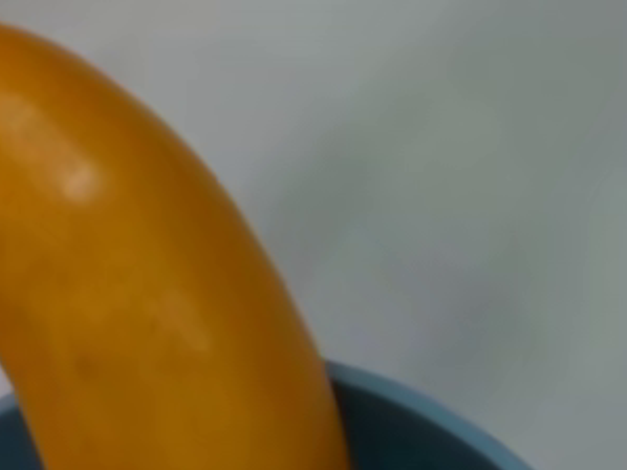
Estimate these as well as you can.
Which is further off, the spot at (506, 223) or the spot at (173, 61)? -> The spot at (173, 61), I'd say.
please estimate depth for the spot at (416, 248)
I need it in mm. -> Its depth is about 305 mm.
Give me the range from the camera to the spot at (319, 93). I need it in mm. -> About 344 mm from the camera.
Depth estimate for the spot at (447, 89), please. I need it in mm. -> Close to 333 mm.
